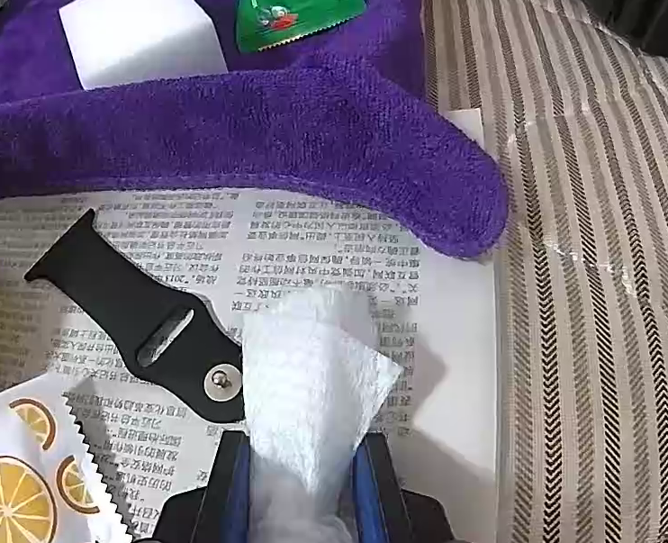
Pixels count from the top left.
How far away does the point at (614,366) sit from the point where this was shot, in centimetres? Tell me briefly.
Around 13.2 centimeters.
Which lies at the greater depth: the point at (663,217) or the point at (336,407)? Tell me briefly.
Probably the point at (663,217).
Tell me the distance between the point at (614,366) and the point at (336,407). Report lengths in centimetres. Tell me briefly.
Roughly 7.7 centimeters.
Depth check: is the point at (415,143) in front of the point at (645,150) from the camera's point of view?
Yep
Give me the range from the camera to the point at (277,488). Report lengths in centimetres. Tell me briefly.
About 10.5 centimeters from the camera.
